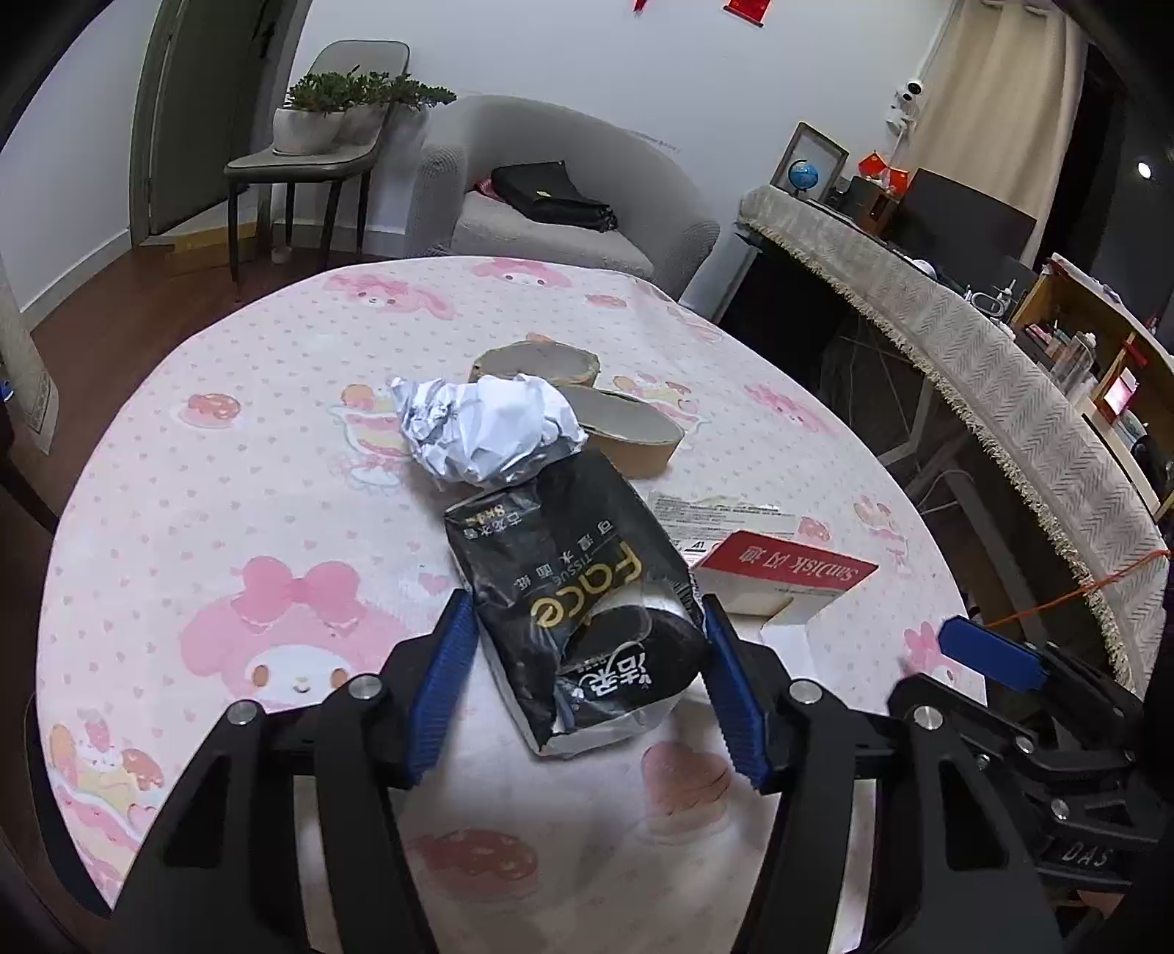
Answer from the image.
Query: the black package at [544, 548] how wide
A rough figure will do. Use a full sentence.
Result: The breadth of the black package at [544, 548] is about 2in.
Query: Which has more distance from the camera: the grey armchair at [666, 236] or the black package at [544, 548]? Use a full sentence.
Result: Checking the black package at [544, 548] against the grey armchair at [666, 236], the farther from the camera turns out to be the grey armchair.
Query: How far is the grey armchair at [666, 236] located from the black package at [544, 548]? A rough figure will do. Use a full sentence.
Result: Going straight from the grey armchair at [666, 236] to the black package at [544, 548] covers 42in.
